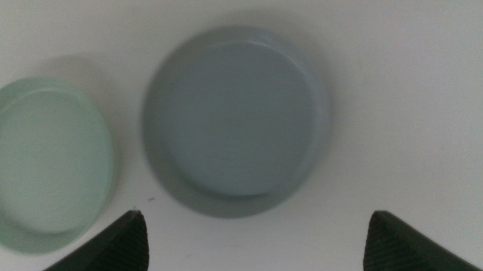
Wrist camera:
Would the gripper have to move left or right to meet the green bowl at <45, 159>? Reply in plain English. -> From the hand's current position, the green bowl at <45, 159> is to the left.
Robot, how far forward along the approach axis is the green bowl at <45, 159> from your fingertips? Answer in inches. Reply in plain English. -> For the fingertips to be even with the green bowl at <45, 159>, the arm must advance 10.6 in.
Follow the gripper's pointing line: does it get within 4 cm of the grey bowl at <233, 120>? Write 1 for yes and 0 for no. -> 1
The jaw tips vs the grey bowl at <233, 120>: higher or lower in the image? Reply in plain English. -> The jaw tips are lower in the image.
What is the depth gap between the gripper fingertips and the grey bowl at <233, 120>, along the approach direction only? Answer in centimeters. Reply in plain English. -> Looking down the gripper's axis, the fingertips are behind the grey bowl at <233, 120> by 24.1 cm.
